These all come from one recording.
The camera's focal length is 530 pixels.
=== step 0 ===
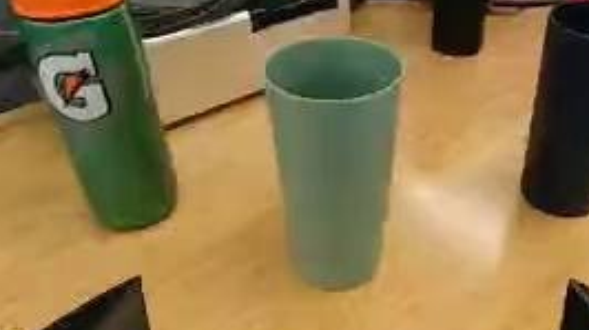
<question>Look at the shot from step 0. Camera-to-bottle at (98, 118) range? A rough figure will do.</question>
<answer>38 centimetres, roughly.</answer>
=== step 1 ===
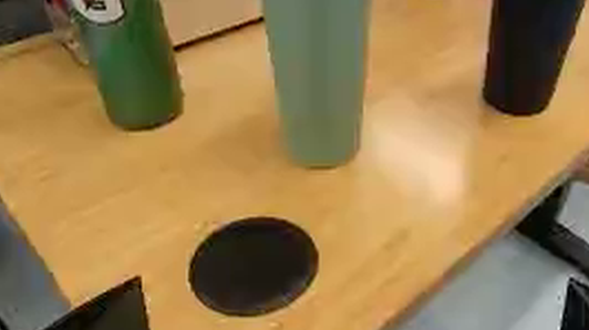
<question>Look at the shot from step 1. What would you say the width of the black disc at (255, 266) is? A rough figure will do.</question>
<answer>roughly 9 centimetres</answer>
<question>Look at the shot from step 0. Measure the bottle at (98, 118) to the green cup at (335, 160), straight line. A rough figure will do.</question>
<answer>approx 18 centimetres</answer>
